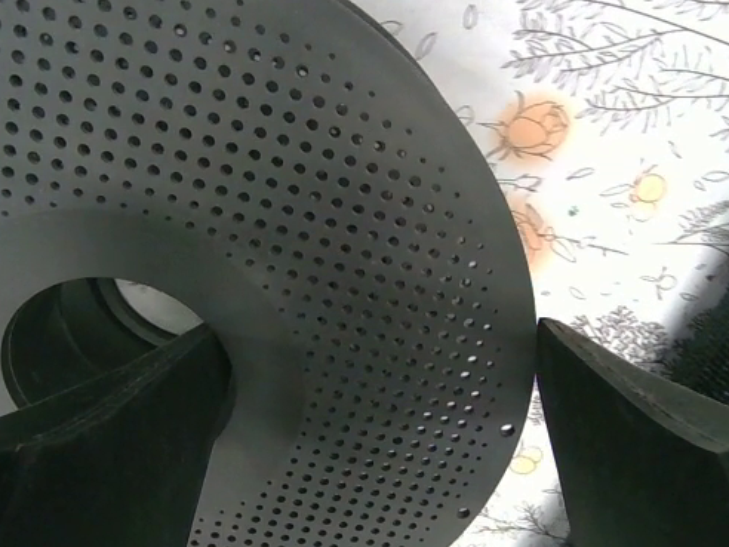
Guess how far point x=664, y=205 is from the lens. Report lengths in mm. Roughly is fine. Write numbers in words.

one hundred eighty-nine millimetres

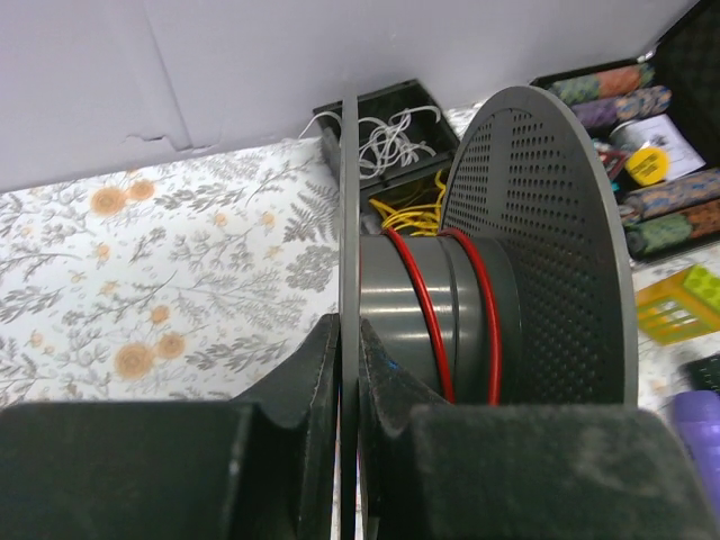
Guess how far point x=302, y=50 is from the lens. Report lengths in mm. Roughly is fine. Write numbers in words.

four hundred seventy-four millimetres

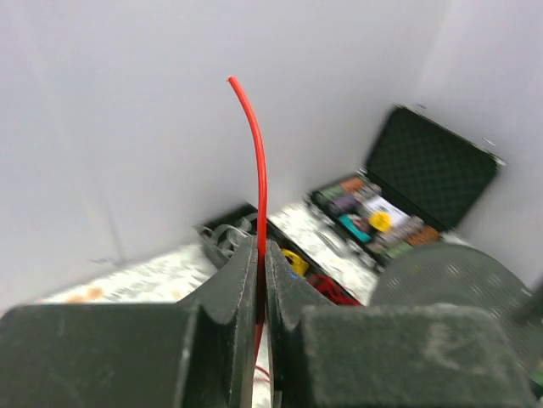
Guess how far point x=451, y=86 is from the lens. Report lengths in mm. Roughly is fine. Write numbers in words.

seven hundred eighty-eight millimetres

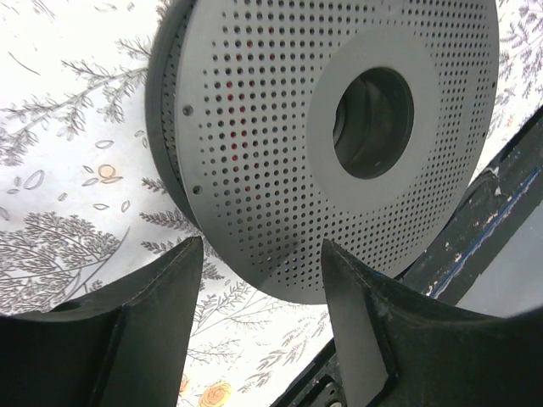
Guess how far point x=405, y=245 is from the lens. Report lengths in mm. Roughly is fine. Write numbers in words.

two hundred four millimetres

